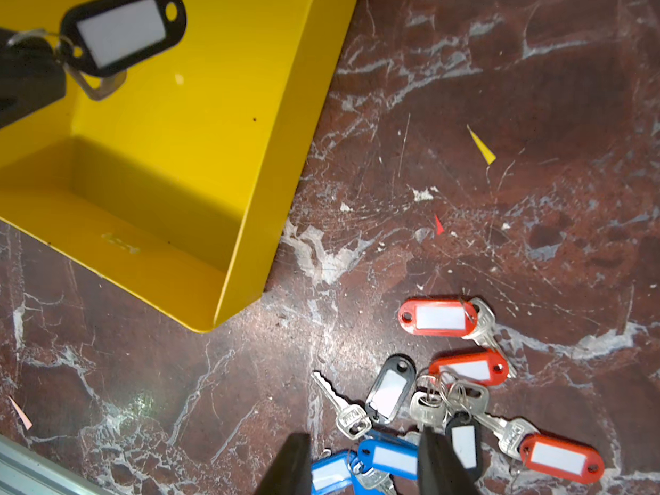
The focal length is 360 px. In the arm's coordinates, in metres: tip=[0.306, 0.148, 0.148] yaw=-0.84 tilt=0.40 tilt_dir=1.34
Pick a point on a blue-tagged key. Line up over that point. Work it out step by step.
Blue-tagged key: at (383, 452)
Spot straight below the gripper: (416, 295)
Error right in the image ≈ -0.019 m
Error up in the image ≈ -0.102 m
Image right, in the arm's axes = (cos(yaw), sin(yaw)) = (cos(-0.84), sin(-0.84)) = (0.667, -0.745)
Image up, in the arm's axes = (-sin(yaw), cos(yaw)) = (0.745, 0.667)
Move = error right × image right + error up × image up = -0.019 × (0.667, -0.745) + (-0.102) × (0.745, 0.667) = (-0.089, -0.054) m
Target = tip + move = (0.306, 0.148) + (-0.089, -0.054) = (0.217, 0.094) m
Length of the move = √((-0.089)² + (-0.054)²) = 0.104 m
Lined up to begin with (within 0.02 m)? 0.104 ≥ 0.02, so no
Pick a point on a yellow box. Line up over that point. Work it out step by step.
Yellow box: at (149, 181)
Spot straight below the gripper: (416, 295)
Error right in the image ≈ -0.194 m
Error up in the image ≈ 0.067 m
Image right, in the arm's axes = (cos(yaw), sin(yaw)) = (cos(-0.84), sin(-0.84)) = (0.667, -0.745)
Image up, in the arm's axes = (-sin(yaw), cos(yaw)) = (0.745, 0.667)
Move = error right × image right + error up × image up = -0.194 × (0.667, -0.745) + 0.067 × (0.745, 0.667) = (-0.079, 0.189) m
Target = tip + move = (0.306, 0.148) + (-0.079, 0.189) = (0.227, 0.337) m
Length of the move = √((-0.079)² + 0.189²) = 0.205 m
Lined up to begin with (within 0.02 m)? 0.205 ≥ 0.02, so no
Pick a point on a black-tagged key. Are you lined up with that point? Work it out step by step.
Black-tagged key: at (131, 23)
Spot straight below the gripper: (416, 295)
Error right in the image ≈ -0.080 m
Error up in the image ≈ 0.110 m
Image right, in the arm's axes = (cos(yaw), sin(yaw)) = (cos(-0.84), sin(-0.84)) = (0.667, -0.745)
Image up, in the arm's axes = (-sin(yaw), cos(yaw)) = (0.745, 0.667)
Move = error right × image right + error up × image up = -0.080 × (0.667, -0.745) + 0.110 × (0.745, 0.667) = (0.029, 0.133) m
Target = tip + move = (0.306, 0.148) + (0.029, 0.133) = (0.335, 0.281) m
Length of the move = √(0.029² + 0.133²) = 0.136 m
Lined up (within 0.02 m)? 0.136 ≥ 0.02, so no
